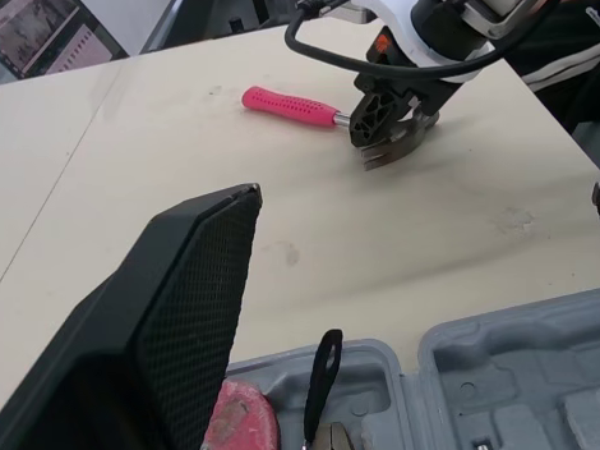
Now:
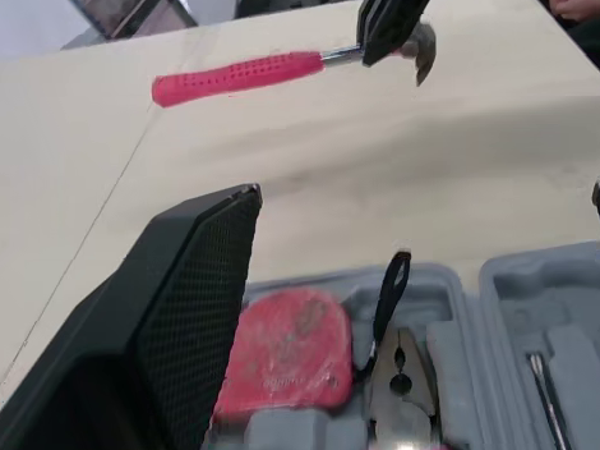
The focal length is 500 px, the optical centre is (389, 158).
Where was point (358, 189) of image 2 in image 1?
[288, 246]
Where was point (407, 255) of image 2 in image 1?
[339, 332]
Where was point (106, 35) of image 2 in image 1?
[16, 71]
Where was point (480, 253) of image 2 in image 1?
[421, 317]
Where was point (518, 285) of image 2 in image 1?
[461, 357]
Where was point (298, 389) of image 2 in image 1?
out of view
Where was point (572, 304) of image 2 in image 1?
[520, 376]
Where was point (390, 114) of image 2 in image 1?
[322, 155]
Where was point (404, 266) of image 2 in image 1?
[335, 346]
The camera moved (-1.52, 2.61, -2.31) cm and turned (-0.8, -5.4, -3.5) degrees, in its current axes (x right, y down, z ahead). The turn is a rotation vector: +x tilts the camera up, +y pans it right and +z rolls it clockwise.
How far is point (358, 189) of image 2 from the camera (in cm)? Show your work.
Same point in image 1: (288, 246)
Lens distortion: small
With the camera's turn undone = (288, 246) rotated by (0.8, 5.4, 3.5) degrees = (332, 233)
Parallax in y = 233 − 189 = 44 px
Pixels from centre = 233 − 158 = 75 px
Depth = (focal length × move down − pixels from centre × move ahead) ÷ parallax = (500 × 2.61 − 75 × (-2.31)) ÷ 44 = (1305 − (-173.25)) ÷ 44 = 1478.25 ÷ 44 = 33.6 cm
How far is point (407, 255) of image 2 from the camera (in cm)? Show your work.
Same point in image 1: (339, 332)
Lens distortion: small
With the camera's turn undone = (339, 332) rotated by (0.8, 5.4, 3.5) degrees = (376, 321)
Parallax in y = 321 − 255 = 66 px
Pixels from centre = 321 − 158 = 163 px
Depth = (focal length × move down − pixels from centre × move ahead) ÷ parallax = (500 × 2.61 − 163 × (-2.31)) ÷ 66 = (1305 − (-376.53)) ÷ 66 = 1681.53 ÷ 66 = 25.5 cm
